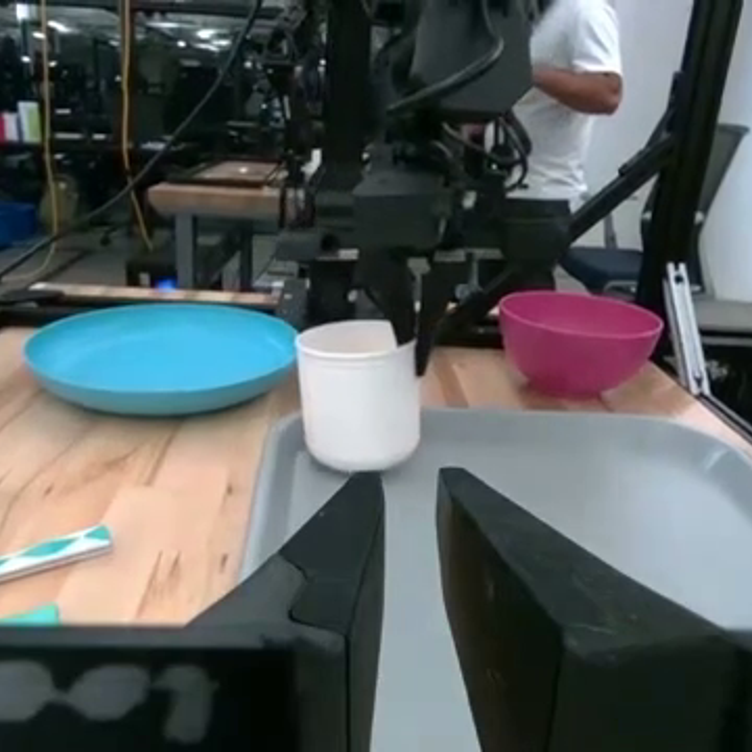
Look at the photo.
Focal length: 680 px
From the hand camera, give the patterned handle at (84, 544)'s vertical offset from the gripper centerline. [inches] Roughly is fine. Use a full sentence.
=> The up/down offset of the patterned handle at (84, 544) from the tool axis, in the gripper frame, is 6 in down.
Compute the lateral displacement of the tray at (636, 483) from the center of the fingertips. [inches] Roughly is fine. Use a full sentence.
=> Centering the tool tip on the tray at (636, 483) calls for a sideways translation of 8 in to the right.
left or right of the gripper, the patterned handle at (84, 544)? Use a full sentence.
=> The patterned handle at (84, 544) is positioned to the gripper's left.
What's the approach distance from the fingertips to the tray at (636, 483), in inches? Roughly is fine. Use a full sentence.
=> The tray at (636, 483) lies ahead of the gripper tips, along the gripper axis, by 13 in.
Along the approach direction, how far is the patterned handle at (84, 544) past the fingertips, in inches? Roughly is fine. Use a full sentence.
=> The approach depth from the fingertips to the patterned handle at (84, 544) is about 9 in.
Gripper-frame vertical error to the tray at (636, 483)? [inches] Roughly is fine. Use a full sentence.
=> For the arm to point straight at the tray at (636, 483), its up/down shift in the tool frame is 7 in down.
